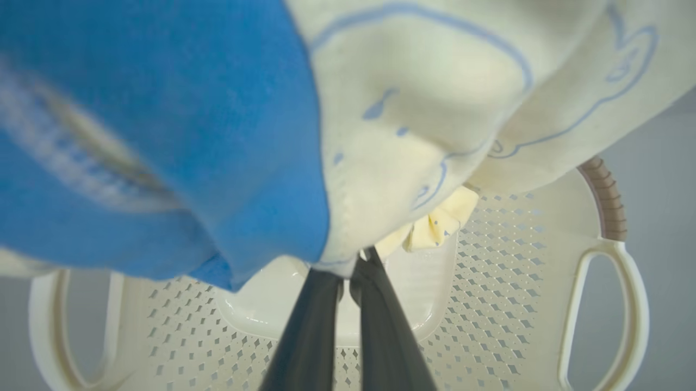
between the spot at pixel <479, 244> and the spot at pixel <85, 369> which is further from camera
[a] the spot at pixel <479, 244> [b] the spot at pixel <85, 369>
a
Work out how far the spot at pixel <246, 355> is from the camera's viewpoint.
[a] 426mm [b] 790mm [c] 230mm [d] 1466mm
c
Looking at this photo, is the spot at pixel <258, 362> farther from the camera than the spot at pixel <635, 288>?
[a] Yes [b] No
a
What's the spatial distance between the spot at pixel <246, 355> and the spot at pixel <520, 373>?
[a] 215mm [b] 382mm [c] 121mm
a
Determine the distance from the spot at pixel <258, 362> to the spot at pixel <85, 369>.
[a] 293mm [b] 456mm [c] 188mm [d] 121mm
d
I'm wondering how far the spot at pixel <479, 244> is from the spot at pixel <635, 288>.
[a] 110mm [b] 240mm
a
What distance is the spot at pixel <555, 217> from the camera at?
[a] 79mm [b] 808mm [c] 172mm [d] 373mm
c
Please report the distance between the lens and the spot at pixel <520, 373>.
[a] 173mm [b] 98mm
a
